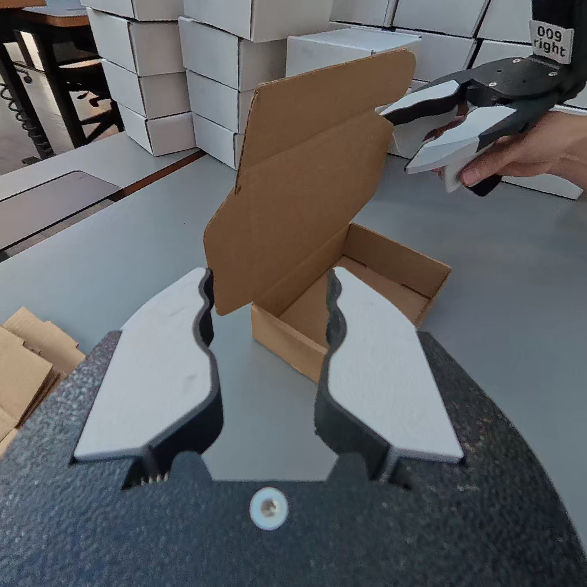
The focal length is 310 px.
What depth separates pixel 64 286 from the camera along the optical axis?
0.909ft

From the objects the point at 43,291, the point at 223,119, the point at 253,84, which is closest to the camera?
the point at 43,291

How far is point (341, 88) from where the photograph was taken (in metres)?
0.177

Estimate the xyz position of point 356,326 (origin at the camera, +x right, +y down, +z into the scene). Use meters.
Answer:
(0.018, 0.010, 0.094)

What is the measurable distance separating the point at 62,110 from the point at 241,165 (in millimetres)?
2046

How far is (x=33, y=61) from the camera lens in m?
3.115

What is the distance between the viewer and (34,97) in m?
2.571

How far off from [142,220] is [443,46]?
462mm

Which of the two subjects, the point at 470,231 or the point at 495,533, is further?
the point at 470,231

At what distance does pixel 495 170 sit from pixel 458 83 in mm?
91

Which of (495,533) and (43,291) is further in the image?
(43,291)

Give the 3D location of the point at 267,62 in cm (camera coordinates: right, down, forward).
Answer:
(-3.5, -29.0, 39.2)

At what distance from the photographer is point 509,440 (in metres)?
0.066

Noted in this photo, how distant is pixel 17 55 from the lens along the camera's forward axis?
3.211 metres

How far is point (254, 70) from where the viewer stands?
38.3cm

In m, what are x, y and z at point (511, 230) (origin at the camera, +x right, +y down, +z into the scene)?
(0.274, -0.079, 0.418)

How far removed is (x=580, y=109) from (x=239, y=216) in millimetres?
501

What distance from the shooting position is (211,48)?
0.373 metres

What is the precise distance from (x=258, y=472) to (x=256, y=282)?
0.122 meters

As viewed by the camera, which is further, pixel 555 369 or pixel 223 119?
pixel 223 119

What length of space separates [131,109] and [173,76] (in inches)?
3.37

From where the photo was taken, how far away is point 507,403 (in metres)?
0.246

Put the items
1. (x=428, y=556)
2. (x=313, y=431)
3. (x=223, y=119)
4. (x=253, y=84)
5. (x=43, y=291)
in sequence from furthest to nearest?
1. (x=223, y=119)
2. (x=253, y=84)
3. (x=43, y=291)
4. (x=313, y=431)
5. (x=428, y=556)
